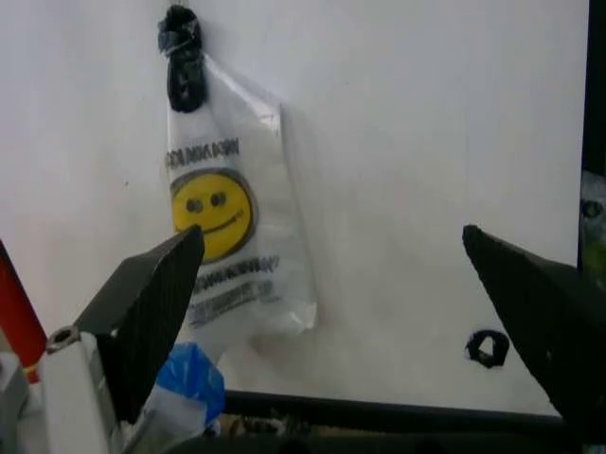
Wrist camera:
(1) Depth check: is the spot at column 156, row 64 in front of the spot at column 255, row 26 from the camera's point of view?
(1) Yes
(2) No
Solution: (2)
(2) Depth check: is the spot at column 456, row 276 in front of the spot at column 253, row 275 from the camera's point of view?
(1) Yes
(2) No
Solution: (1)
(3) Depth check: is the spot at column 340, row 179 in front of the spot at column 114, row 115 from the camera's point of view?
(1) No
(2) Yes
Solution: (2)
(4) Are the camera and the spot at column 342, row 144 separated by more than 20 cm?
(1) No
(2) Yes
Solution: (2)
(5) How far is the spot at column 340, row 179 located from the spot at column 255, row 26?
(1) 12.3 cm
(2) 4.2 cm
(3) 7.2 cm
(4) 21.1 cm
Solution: (4)
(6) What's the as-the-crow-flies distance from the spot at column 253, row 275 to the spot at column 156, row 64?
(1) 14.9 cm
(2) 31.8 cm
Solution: (2)
